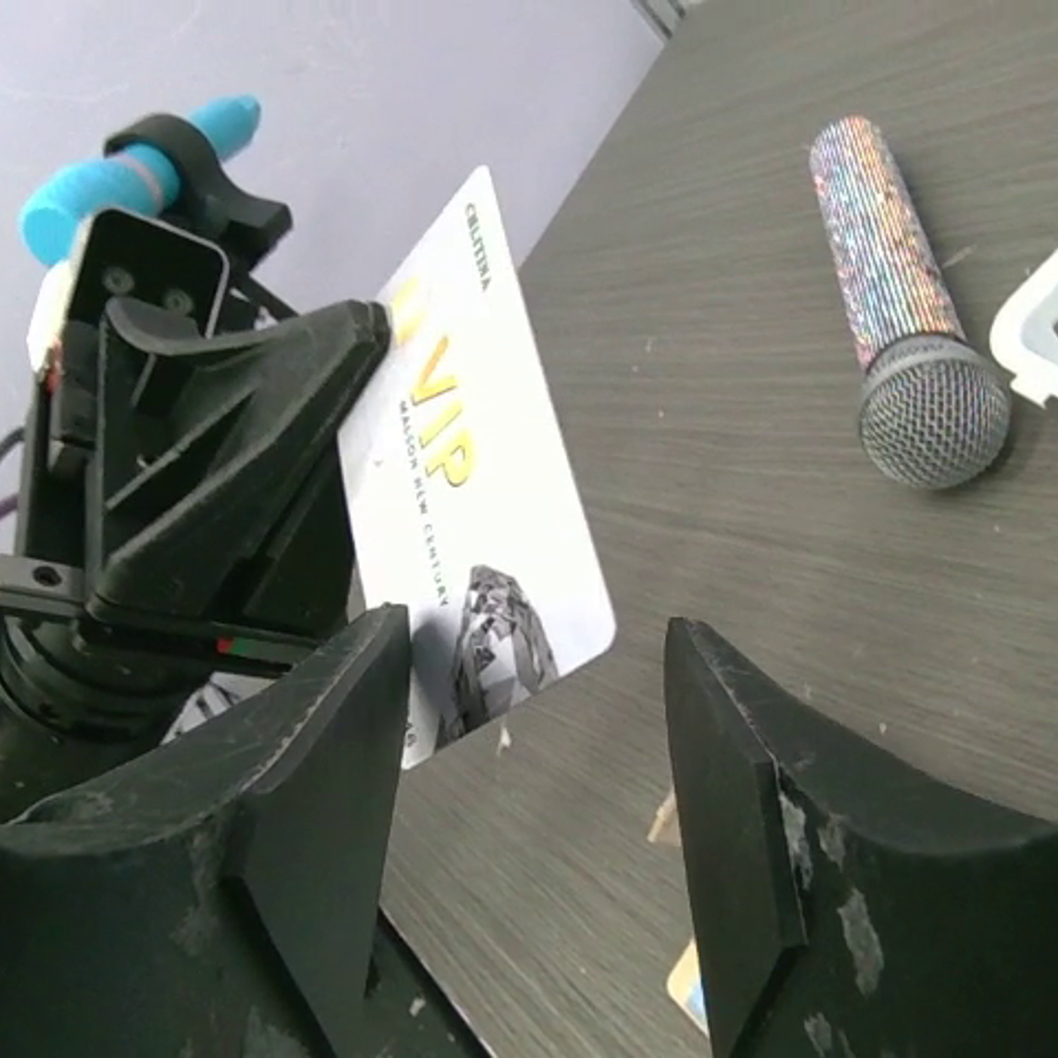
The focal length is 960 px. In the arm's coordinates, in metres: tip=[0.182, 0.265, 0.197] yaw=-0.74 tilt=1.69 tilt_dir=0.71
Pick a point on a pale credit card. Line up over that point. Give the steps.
Pale credit card: at (474, 545)
Spot straight below the gripper: (528, 640)
Error right in the image ≈ 0.008 m (measured parallel to the ground, though from here the point appears left of the landing spot)
Error up in the image ≈ 0.002 m
Image right, in the arm's axes = (cos(yaw), sin(yaw)) = (cos(-0.74), sin(-0.74)) = (0.738, -0.674)
Image up, in the arm's axes = (-sin(yaw), cos(yaw)) = (0.674, 0.738)
Move = error right · image right + error up · image up = 0.008 · (0.738, -0.674) + 0.002 · (0.674, 0.738) = (0.007, -0.004) m
Target = tip + move = (0.182, 0.265) + (0.007, -0.004) = (0.189, 0.261) m
Length of the move = √(0.007² + (-0.004)²) = 0.008 m
Already lined up (within 0.02 m)? 0.008 < 0.02, so yes
